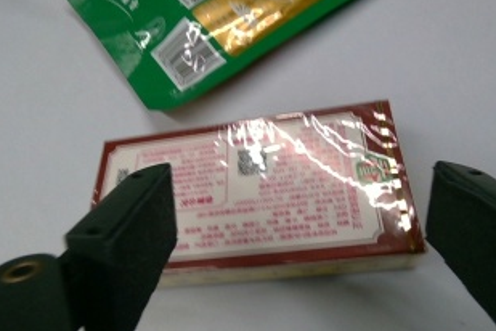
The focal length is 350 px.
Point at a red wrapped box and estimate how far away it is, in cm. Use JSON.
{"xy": [257, 198], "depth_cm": 12.6}
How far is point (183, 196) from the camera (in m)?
0.132
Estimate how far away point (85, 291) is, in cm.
6.2
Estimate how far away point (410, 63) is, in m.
0.171
